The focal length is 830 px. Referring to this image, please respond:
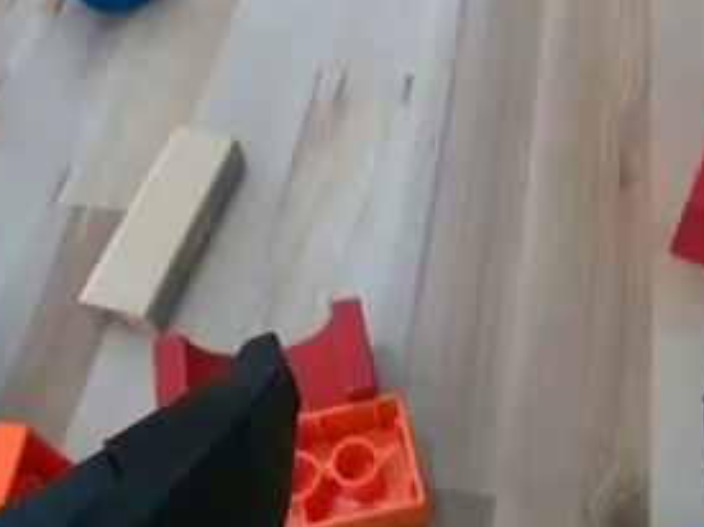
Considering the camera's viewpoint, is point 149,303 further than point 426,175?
No

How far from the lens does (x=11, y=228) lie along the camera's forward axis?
306 millimetres

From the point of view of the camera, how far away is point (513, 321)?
264 millimetres

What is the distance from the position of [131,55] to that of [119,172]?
62 millimetres

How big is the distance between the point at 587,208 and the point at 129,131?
0.574 feet

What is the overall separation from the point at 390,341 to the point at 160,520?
20.1cm

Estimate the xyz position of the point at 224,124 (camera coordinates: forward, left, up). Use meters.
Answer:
(0.322, 0.048, 0.054)

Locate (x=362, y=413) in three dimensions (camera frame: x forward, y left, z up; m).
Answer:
(0.231, -0.003, -0.041)

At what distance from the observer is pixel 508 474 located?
0.237 meters

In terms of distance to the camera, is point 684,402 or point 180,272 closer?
point 684,402

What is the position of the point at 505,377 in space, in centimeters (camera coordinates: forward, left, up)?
(25.4, -4.8, -3.5)

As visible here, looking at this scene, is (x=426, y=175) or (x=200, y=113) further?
(x=200, y=113)

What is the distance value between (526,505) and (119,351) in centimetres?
13.6

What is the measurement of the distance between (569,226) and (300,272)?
9.3 cm

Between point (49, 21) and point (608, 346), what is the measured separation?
0.885ft

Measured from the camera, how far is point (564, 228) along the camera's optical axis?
0.918 ft

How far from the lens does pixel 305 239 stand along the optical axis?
0.949 feet

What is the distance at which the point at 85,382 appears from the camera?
0.269 meters

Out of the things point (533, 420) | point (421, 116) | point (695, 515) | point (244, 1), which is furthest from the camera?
point (244, 1)

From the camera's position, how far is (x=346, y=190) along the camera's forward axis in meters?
0.298

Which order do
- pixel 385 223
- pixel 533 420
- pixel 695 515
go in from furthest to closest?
pixel 385 223, pixel 533 420, pixel 695 515

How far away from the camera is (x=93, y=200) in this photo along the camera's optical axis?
0.308 meters

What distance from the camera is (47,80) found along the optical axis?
345mm
